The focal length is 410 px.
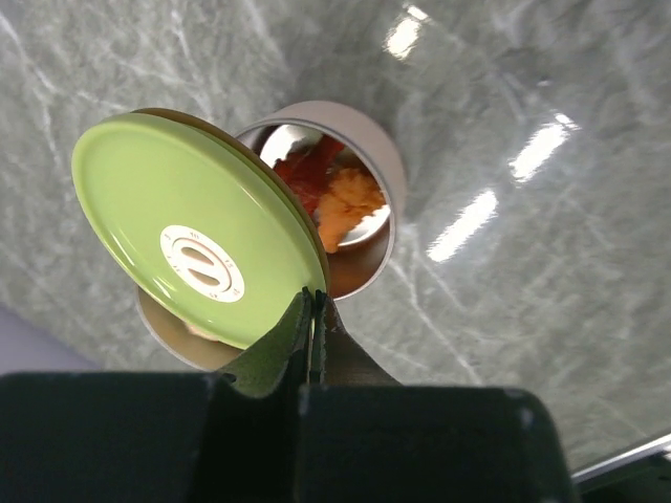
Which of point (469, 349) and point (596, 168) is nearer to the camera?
point (596, 168)

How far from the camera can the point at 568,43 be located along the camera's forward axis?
0.690 ft

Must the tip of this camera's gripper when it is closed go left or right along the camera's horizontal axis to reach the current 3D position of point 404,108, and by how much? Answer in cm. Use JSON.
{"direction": "right", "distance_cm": 4.9}

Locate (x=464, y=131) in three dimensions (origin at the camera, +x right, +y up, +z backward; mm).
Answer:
(79, 74, -247)

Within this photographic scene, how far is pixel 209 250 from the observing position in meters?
0.164

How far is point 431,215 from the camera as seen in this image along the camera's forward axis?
281 millimetres

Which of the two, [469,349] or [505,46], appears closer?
[505,46]

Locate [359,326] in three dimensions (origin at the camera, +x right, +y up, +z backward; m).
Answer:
(0.021, -0.062, -0.351)

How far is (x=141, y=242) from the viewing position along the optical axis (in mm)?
182

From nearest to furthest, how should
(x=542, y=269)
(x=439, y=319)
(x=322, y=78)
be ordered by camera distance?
(x=322, y=78), (x=542, y=269), (x=439, y=319)

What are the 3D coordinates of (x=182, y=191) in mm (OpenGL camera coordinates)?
(-53, 22, -145)

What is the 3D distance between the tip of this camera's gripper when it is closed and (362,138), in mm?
107

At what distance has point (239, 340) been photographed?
7.82 inches

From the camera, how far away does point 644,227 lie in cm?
24.6

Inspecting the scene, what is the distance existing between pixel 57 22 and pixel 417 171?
272mm

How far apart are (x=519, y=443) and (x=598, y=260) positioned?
282mm

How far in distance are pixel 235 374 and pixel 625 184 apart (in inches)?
10.05

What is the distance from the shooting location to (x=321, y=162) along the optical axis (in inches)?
9.64

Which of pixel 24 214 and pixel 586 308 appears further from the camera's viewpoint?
pixel 24 214

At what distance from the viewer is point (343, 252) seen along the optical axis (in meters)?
0.296

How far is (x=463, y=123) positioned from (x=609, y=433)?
286mm

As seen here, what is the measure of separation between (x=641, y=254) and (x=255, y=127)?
0.808 ft

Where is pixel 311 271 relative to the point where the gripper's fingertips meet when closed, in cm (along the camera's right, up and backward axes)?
(-0.2, 1.2, 0.9)

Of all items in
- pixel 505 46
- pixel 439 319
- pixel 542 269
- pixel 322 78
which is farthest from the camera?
pixel 439 319

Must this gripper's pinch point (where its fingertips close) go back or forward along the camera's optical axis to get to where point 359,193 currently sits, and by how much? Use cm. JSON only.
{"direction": "forward", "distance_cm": 9.8}

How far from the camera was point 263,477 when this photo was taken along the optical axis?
0.057m

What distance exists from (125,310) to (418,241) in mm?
321
